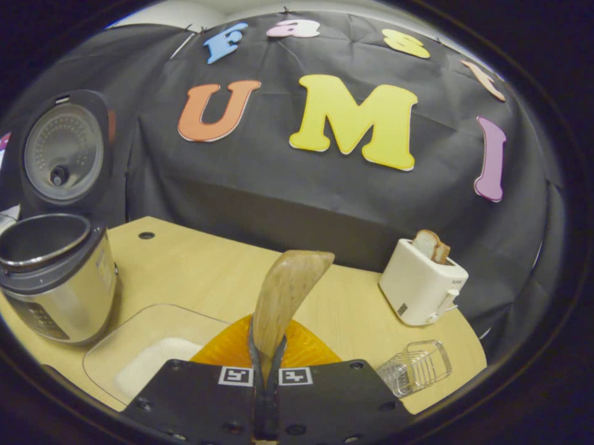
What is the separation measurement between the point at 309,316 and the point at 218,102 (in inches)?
32.13

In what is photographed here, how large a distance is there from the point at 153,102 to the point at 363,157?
99.5 cm

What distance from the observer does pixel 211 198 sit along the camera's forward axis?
0.674 m

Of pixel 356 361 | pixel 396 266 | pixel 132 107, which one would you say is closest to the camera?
pixel 356 361

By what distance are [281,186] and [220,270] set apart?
1.069 ft

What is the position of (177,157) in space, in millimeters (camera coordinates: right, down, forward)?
(-459, -313, 679)

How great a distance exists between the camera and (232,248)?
1.927 feet

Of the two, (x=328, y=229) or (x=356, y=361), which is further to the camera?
(x=328, y=229)

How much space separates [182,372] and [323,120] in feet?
2.118

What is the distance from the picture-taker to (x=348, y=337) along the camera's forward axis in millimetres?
294

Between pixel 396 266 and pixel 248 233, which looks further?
pixel 248 233

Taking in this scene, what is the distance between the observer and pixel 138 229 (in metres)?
0.561

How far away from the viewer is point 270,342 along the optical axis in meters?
0.086

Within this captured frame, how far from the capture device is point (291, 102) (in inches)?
21.45

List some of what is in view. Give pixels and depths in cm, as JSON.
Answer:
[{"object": "white toaster", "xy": [421, 284], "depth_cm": 34.4}, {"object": "table", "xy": [192, 266], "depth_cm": 43.7}]

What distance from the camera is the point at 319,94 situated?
1.686 feet

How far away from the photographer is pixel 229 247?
58.9 cm

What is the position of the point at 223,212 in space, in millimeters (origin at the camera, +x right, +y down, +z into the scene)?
(-252, -42, 675)
